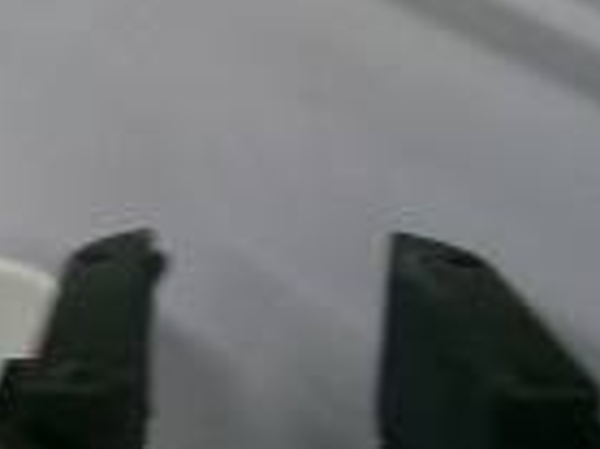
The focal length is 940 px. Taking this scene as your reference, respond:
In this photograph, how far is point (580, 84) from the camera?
0.144m

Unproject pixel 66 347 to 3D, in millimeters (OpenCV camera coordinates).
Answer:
(-20, 10, 77)

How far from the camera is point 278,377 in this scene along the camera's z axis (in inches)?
5.00

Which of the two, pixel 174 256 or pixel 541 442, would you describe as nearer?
pixel 541 442

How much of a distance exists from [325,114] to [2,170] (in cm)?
5.2

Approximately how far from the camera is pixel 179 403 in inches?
4.97

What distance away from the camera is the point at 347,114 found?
0.145 metres

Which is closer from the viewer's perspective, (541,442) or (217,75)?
(541,442)

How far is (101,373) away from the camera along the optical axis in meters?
0.073

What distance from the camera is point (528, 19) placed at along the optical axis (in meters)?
0.150

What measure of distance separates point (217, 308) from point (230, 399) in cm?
1.3

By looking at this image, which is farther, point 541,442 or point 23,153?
point 23,153

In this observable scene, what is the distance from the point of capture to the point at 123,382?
73 mm

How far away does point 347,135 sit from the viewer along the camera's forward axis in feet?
0.469

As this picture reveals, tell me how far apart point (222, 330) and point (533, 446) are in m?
0.066

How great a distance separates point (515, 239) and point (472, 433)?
64 mm

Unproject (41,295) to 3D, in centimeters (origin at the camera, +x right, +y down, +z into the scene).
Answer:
(-3.4, 0.9, 11.9)

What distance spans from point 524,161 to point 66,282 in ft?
0.246

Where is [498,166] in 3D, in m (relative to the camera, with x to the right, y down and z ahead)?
(0.028, -0.008, 0.139)

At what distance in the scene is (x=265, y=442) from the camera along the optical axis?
123 millimetres

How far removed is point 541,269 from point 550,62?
1.33 inches
